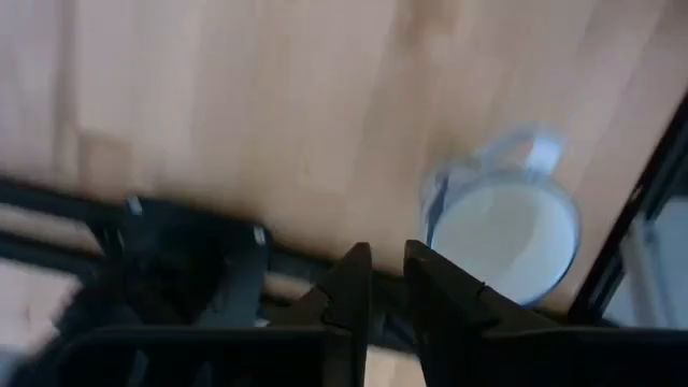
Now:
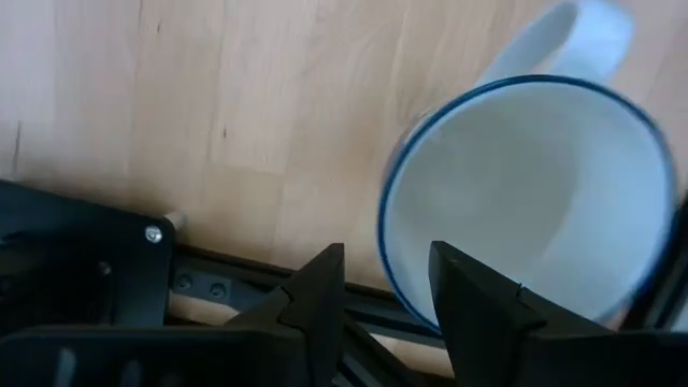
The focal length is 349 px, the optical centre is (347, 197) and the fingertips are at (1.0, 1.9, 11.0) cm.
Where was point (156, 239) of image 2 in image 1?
[262, 243]
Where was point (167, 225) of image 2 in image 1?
[267, 231]
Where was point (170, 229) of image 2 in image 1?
[269, 234]
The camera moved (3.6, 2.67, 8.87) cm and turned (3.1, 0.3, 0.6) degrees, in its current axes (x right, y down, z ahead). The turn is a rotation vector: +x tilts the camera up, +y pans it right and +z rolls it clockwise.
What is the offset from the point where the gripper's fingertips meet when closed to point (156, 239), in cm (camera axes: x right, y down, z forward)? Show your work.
Match in image 1: (262, 243)
Lens distortion: small
Corrected for the turn = (262, 243) rotated by (-3.1, -0.3, -0.6) degrees = (260, 263)
Disparity in x = 260 − 156 = 104 px
Pixels from centre = 260 − 347 = -87 px
Depth = (focal length × move right − pixels from centre × move ahead) / disparity = (349 × 3.6 − (-87) × 8.87) / 104 = (1256.4 − (-771.69)) / 104 = 2028.09 / 104 = 19.5 cm
Right of the camera = (x − centre x) × depth / focal length = (156 − 347) × 19.5 / 349 = -10.7 cm
Down from the camera = (y − centre y) × depth / focal length = (239 − 197) × 19.5 / 349 = 2.3 cm
From the fingertips = (right, down, depth) − fingertips = (-10.7, 2.3, 19.5) − (1.0, 1.9, 11.0) = (-11.7, 0.4, 8.5) cm
Between the fingers? no
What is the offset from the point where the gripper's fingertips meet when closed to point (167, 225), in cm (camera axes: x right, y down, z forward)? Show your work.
Match in image 1: (267, 231)
Lens distortion: small
Corrected for the turn = (267, 231) rotated by (-3.1, -0.3, -0.6) degrees = (265, 251)
Disparity in x = 265 − 167 = 98 px
Pixels from centre = 265 − 347 = -82 px
Depth = (focal length × move right − pixels from centre × move ahead) / disparity = (349 × 3.6 − (-82) × 8.87) / 98 = (1256.4 − (-727.34)) / 98 = 1983.74 / 98 = 20.2 cm
Right of the camera = (x − centre x) × depth / focal length = (167 − 347) × 20.2 / 349 = -10.4 cm
Down from the camera = (y − centre y) × depth / focal length = (225 − 197) × 20.2 / 349 = 1.6 cm
From the fingertips = (right, down, depth) − fingertips = (-10.4, 1.6, 20.2) − (1.0, 1.9, 11.0) = (-11.4, -0.3, 9.2) cm
Between the fingers? no
